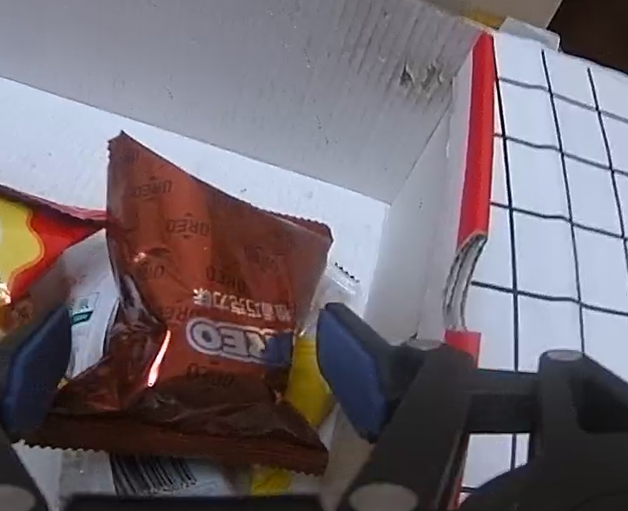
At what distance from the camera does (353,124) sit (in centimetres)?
26.1

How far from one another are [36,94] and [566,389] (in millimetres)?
269

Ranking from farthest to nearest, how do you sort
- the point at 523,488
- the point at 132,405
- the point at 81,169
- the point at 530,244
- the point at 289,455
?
the point at 530,244, the point at 81,169, the point at 289,455, the point at 132,405, the point at 523,488

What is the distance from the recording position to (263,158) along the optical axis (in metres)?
0.289

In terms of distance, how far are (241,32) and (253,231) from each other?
105 mm

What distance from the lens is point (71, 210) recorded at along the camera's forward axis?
0.652 feet

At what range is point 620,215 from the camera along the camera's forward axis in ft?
1.114

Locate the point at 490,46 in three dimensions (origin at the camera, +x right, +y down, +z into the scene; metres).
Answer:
(0.062, -0.069, 0.209)

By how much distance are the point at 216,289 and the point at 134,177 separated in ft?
0.116

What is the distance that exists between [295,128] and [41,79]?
12.1 cm

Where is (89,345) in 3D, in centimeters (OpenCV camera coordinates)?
(-7.0, 3.0, 19.5)

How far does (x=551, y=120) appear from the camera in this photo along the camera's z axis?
1.182 ft

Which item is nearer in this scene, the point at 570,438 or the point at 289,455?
the point at 570,438

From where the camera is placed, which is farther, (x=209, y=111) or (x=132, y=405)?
(x=209, y=111)

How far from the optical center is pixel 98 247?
20.7cm

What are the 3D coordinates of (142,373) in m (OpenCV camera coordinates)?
(-0.039, 0.028, 0.146)

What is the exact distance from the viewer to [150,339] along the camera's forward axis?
0.151 metres

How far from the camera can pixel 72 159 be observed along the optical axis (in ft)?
0.874

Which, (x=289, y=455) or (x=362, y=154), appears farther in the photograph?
(x=362, y=154)

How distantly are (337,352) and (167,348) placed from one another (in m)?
0.051

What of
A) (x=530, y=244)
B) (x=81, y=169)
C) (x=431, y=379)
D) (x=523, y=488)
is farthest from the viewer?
(x=530, y=244)

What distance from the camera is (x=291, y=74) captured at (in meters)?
0.246

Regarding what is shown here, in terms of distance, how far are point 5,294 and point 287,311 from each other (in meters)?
0.082
